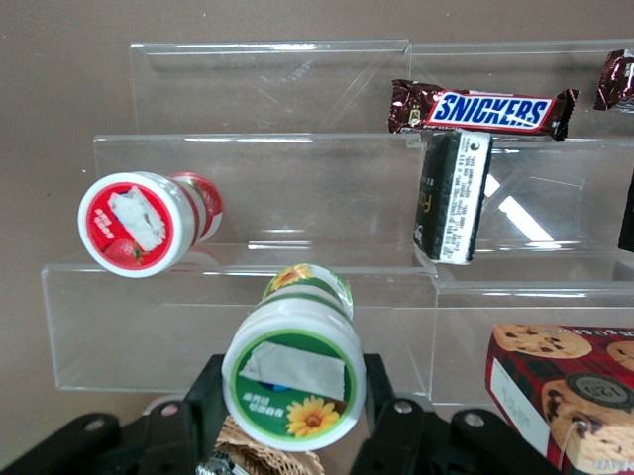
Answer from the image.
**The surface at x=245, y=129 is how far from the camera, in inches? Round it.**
Around 14 in.

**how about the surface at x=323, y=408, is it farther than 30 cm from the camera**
No

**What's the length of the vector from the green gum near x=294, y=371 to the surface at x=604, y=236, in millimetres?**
I get 351 mm.

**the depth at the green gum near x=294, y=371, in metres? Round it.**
The depth is 0.13 m.

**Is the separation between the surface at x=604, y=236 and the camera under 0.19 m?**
No

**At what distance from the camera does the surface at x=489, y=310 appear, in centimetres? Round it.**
Somewhere near 23 cm.

